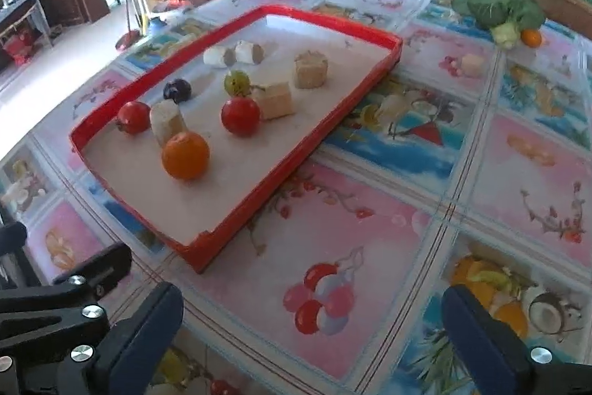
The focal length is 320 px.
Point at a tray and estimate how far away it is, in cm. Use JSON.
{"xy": [199, 215], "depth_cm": 21.5}
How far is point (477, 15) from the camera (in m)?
0.368
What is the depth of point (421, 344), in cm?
16.0
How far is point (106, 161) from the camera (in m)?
0.250
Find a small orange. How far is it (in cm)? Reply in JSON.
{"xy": [186, 151], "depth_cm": 21.5}
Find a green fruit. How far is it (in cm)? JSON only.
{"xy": [236, 82], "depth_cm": 27.7}
